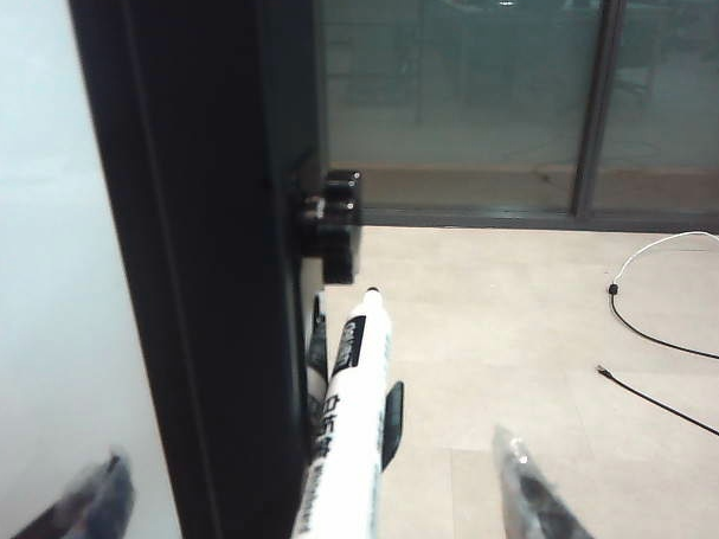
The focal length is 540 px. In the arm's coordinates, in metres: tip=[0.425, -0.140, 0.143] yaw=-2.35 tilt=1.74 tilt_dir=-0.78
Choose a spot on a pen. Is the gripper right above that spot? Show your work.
Pen: pixel (346, 425)
Going straight down, the gripper lands at: (316, 502)
Error right in the picture ~ 0.004 m
Error up in the picture ~ 0.020 m
Picture right, in the arm's axes = (cos(yaw), sin(yaw)) = (cos(-2.35), sin(-2.35)) = (-0.703, -0.711)
Picture up, in the arm's axes = (-sin(yaw), cos(yaw)) = (0.711, -0.703)
Move = error right * picture right + error up * picture up = 0.004 * (-0.703, -0.711) + 0.020 * (0.711, -0.703) = (0.011, -0.017) m
New position = tip + move = (0.425, -0.140) + (0.011, -0.017) = (0.436, -0.157) m
Length of the move = sqrt(0.011**2 + (-0.017)**2) = 0.02025 m
Lined up (within 0.02 m)? 0.02025 >= 0.02, so no
